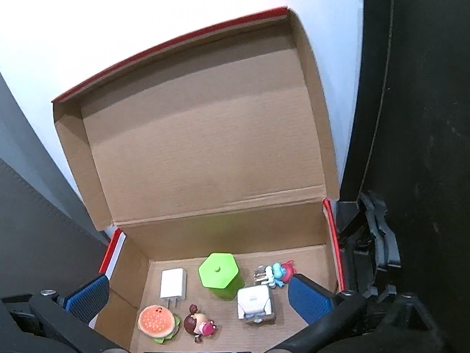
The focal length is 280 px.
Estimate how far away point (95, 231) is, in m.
0.432
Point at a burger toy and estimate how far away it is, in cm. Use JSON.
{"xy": [156, 323], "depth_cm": 36.5}
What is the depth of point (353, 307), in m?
0.076
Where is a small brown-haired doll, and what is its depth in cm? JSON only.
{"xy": [200, 325], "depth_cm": 34.5}
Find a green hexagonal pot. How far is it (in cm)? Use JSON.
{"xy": [220, 276], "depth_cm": 35.7}
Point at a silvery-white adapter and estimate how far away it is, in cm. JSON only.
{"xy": [256, 302], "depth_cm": 32.0}
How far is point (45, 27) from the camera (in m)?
0.284
